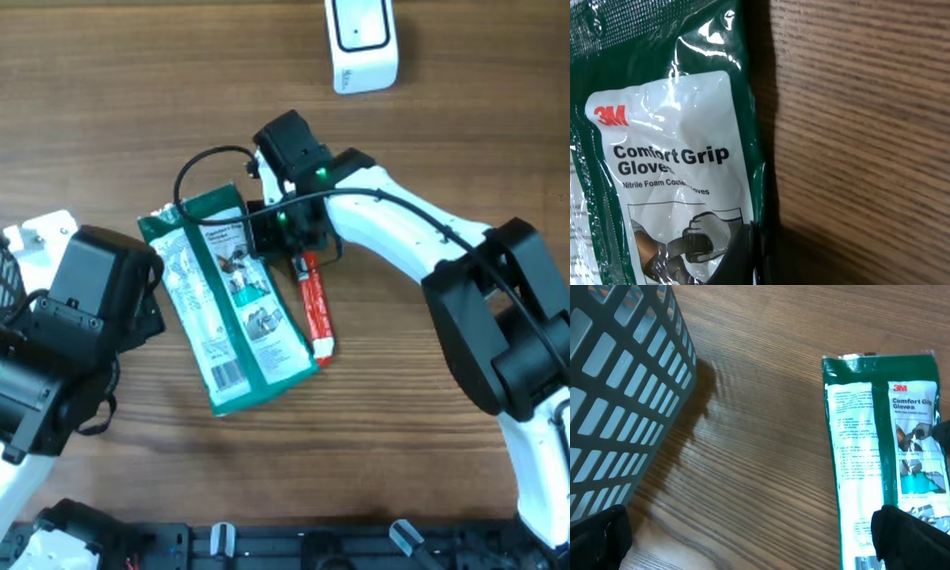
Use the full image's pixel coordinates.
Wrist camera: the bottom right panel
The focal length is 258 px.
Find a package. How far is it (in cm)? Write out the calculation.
Position in the image: (881, 443)
Endpoints: (833, 465), (945, 455)
Apparent span = √((945 - 833)² + (465 - 455)²) = 112 px
True span ≈ 12.4 cm
Distance = focal length × true span / apparent span = 258 × 12.4 / 112 = 28.6 cm
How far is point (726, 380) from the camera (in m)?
0.344
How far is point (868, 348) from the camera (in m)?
0.336
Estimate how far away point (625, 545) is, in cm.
9.3
